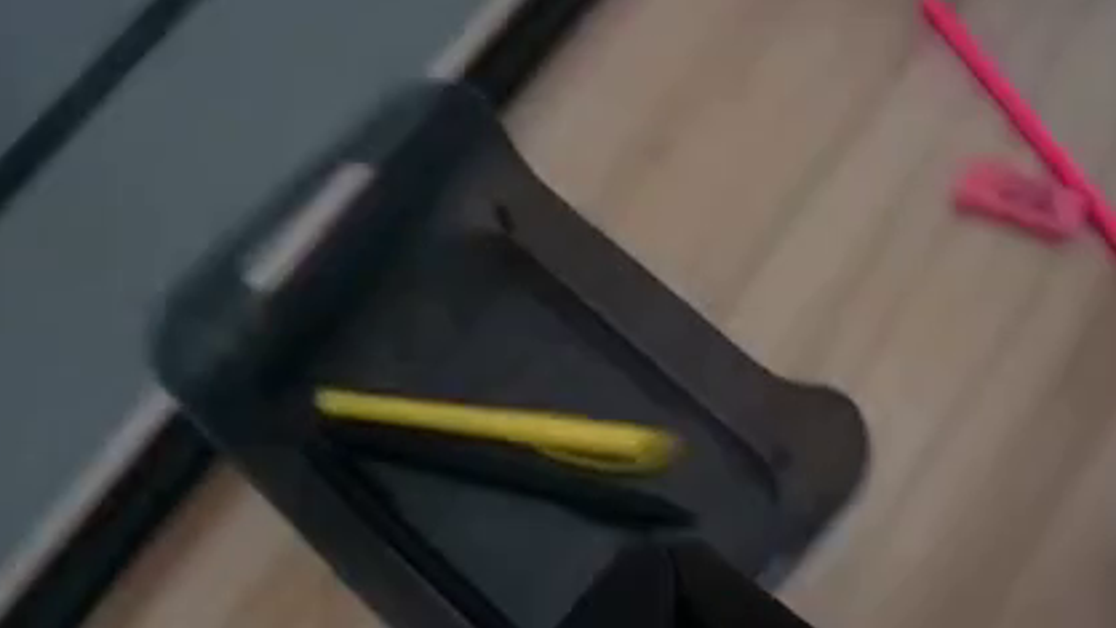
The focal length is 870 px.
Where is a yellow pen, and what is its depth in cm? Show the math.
Pixel: (602, 444)
Edge pixels: (317, 406), (674, 455)
Size in pixels = √((674 − 317)² + (455 − 406)²) = 360 px
Real size ≈ 13.7 cm
Distance from the camera = focal length × real size / size in pixels = 870 × 13.7 / 360 = 33.1 cm
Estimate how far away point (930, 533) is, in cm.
31.9
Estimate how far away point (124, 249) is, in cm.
130.1
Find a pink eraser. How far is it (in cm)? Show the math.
Pixel: (1034, 204)
Edge pixels: (962, 179), (1085, 221)
Size in pixels = √((1085 − 962)² + (221 − 179)²) = 130 px
Real size ≈ 5.1 cm
Distance from the camera = focal length × real size / size in pixels = 870 × 5.1 / 130 = 34.1 cm
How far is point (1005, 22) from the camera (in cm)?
37.4
